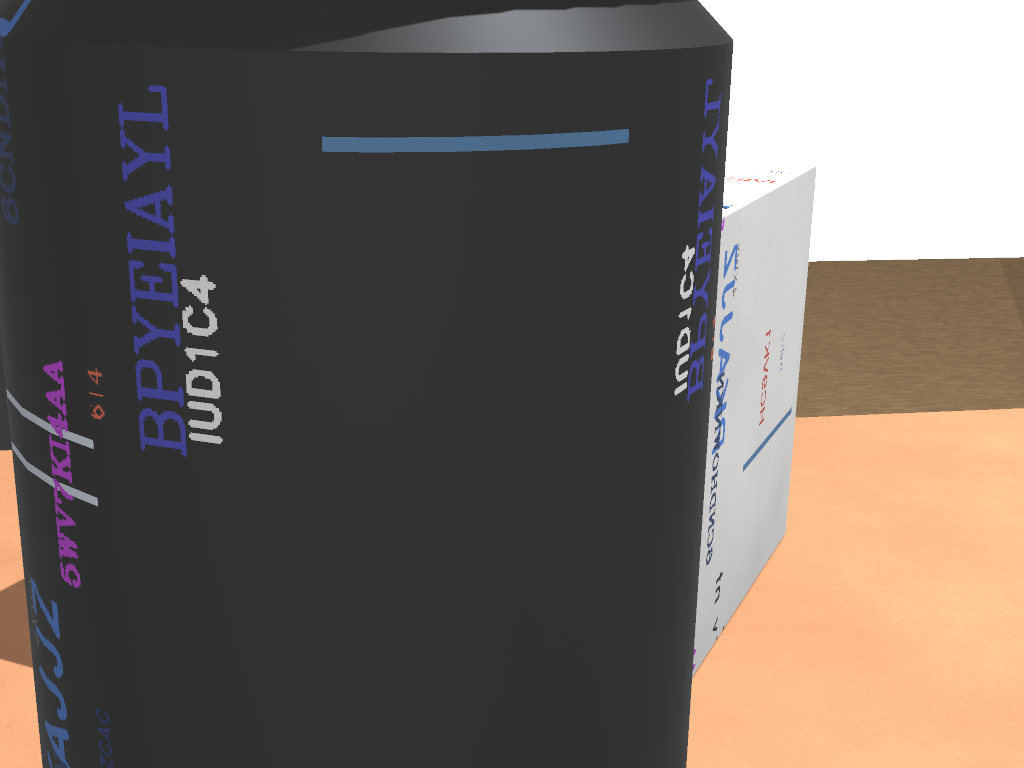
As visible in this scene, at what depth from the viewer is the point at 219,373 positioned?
12.7 centimetres

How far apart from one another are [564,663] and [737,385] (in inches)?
5.02

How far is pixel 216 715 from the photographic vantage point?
5.45 inches

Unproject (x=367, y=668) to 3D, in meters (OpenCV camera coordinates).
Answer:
(-0.015, 0.029, 0.135)

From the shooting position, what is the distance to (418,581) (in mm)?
133

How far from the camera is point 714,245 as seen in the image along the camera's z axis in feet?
0.50

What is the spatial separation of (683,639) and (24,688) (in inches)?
5.78

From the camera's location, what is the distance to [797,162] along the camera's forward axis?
301 millimetres

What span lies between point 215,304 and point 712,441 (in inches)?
5.56

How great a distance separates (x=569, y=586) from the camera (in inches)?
5.54

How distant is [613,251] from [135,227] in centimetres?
4.6

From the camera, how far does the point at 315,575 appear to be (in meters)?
0.13

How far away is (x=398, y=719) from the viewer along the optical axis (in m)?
0.14

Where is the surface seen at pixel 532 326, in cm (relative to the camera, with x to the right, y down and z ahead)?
(0.2, -0.6, 13.0)

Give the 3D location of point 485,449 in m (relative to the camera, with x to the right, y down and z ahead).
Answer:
(-0.003, 0.006, 0.131)

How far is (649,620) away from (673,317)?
0.04 metres

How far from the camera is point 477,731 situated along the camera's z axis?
140 millimetres
